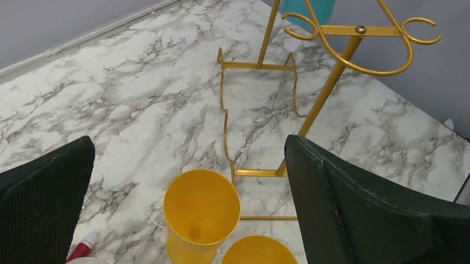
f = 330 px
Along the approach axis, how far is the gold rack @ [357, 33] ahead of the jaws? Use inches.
6 inches

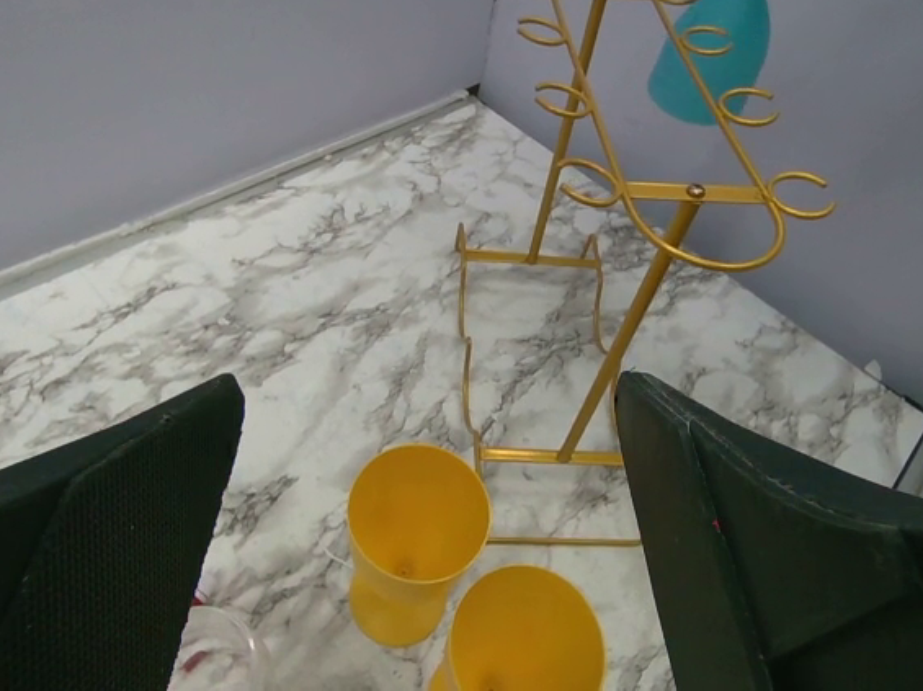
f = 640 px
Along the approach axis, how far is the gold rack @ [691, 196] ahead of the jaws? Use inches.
7 inches

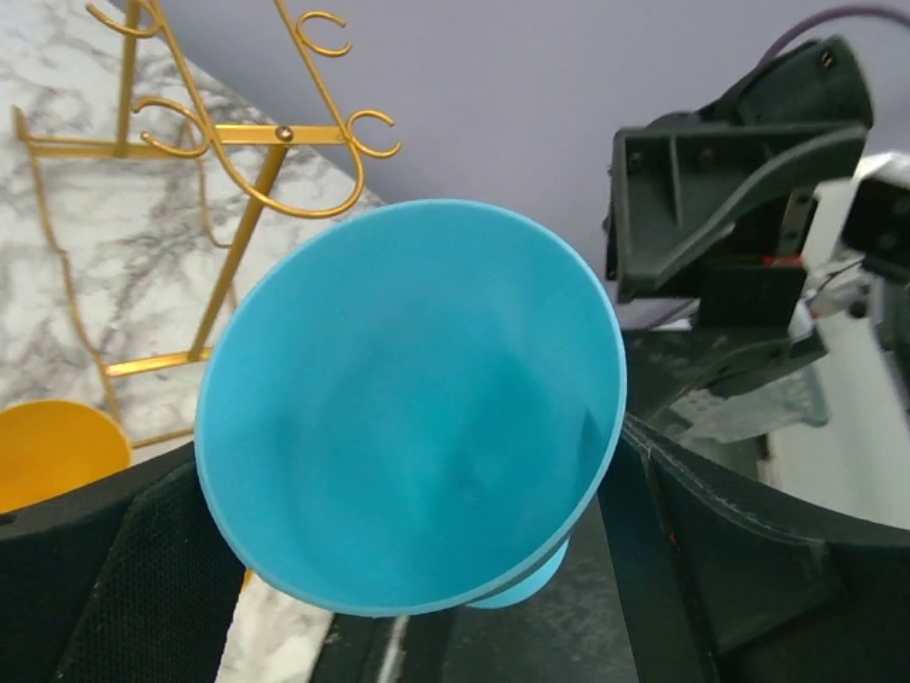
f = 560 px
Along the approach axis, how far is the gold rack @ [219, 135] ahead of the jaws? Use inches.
7 inches

